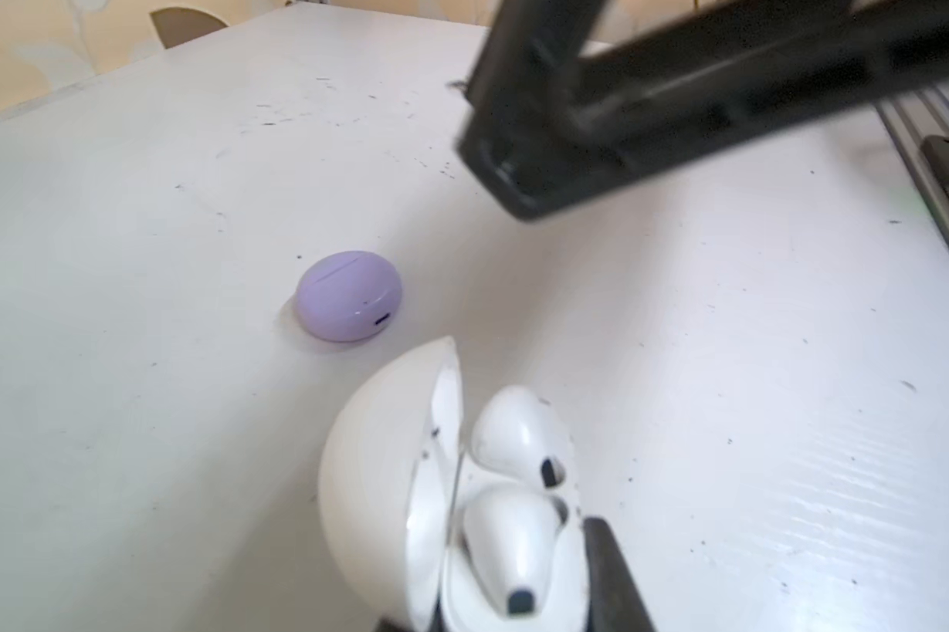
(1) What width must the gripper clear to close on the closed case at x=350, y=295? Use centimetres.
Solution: around 5.0 cm
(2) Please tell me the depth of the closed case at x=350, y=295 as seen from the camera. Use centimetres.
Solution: around 24.1 cm
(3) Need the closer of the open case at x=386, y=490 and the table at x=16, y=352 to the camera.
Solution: the open case
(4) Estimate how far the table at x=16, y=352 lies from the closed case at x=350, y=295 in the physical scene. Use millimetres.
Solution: around 150 mm
